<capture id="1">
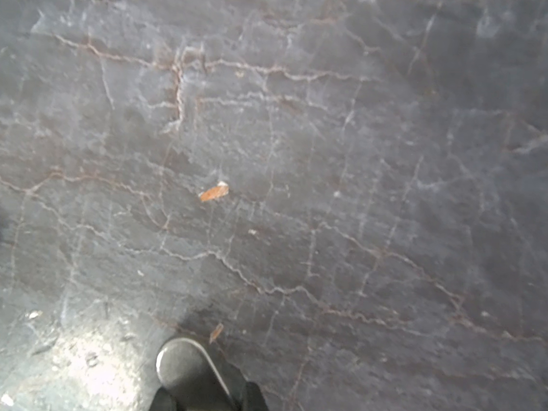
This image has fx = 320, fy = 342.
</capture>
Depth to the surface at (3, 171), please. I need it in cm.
The camera is separated from the surface at (3, 171) by 8.3 cm.
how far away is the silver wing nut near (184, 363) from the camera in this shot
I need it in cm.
Seen from the camera, the silver wing nut near (184, 363) lies at a depth of 8.8 cm.
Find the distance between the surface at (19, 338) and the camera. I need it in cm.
In camera coordinates, the surface at (19, 338) has a depth of 8.5 cm.
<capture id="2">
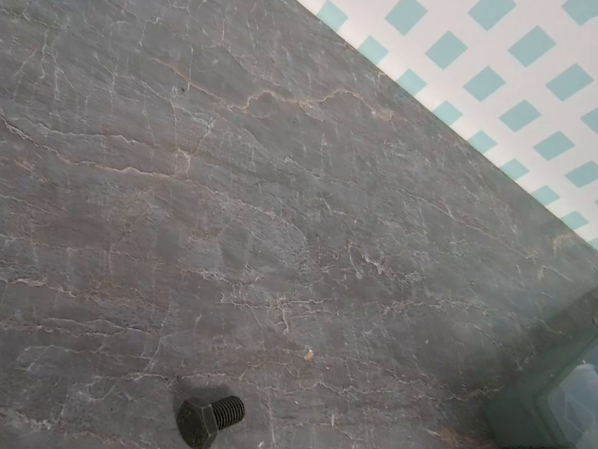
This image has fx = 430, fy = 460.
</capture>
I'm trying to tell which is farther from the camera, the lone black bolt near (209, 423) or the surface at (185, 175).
Of the lone black bolt near (209, 423) and the surface at (185, 175), the one with the larger depth is the surface at (185, 175).
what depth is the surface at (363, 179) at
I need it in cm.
By my estimate, the surface at (363, 179) is 40.2 cm from the camera.
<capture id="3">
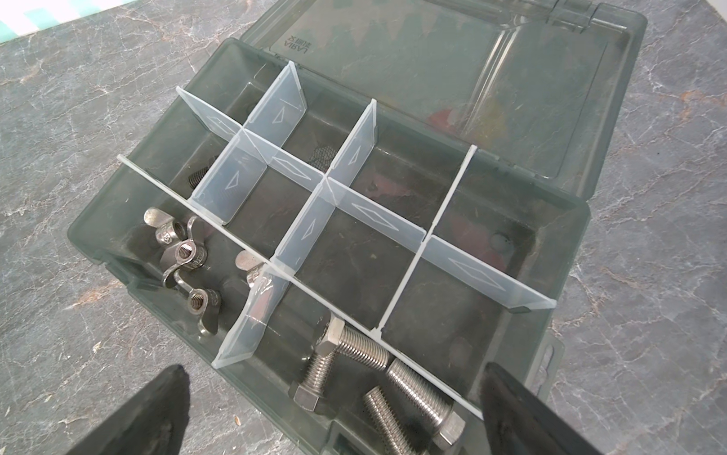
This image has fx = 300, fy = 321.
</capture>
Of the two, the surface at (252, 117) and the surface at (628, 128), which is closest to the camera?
Comparing the surface at (252, 117) and the surface at (628, 128), the smaller distance from the camera belongs to the surface at (252, 117).
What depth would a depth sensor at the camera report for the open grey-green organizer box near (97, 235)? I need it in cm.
From the lens, the open grey-green organizer box near (97, 235) is about 21.5 cm away.
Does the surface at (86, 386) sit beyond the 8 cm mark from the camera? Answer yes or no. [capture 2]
yes
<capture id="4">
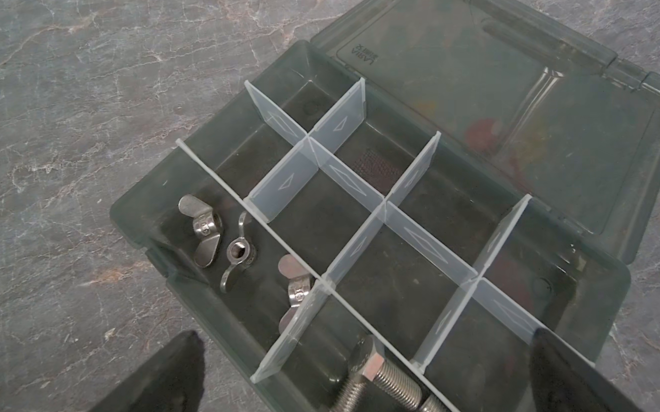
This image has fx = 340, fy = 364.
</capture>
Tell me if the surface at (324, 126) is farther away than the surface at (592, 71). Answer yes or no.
no
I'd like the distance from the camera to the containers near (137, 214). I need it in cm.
Along the camera's viewing axis, the containers near (137, 214) are 27.1 cm out.
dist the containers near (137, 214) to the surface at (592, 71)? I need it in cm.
The surface at (592, 71) lies at a distance from the containers near (137, 214) of about 42.2 cm.
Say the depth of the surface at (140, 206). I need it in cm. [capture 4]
The surface at (140, 206) is at a depth of 27.0 cm.
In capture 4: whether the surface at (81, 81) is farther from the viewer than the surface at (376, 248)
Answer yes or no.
yes
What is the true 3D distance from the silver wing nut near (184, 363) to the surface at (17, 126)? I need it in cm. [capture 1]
The distance of the silver wing nut near (184, 363) from the surface at (17, 126) is about 8.2 cm.
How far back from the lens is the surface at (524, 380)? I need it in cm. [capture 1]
The surface at (524, 380) appears at a camera distance of 10.8 cm.
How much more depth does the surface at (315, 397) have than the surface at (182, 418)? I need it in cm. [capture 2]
The depth of the surface at (315, 397) exceeds that of the surface at (182, 418) by 6.6 cm.
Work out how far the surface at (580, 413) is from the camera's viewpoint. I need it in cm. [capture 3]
By my estimate, the surface at (580, 413) is 20.7 cm from the camera.
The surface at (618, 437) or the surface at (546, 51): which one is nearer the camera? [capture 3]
Measured from the camera, the closer of the surface at (618, 437) and the surface at (546, 51) is the surface at (618, 437).
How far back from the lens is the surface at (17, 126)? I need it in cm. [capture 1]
The camera sees the surface at (17, 126) at a depth of 8.4 cm.
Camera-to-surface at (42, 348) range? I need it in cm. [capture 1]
The distance between the camera and the surface at (42, 348) comes out to 8.6 cm.
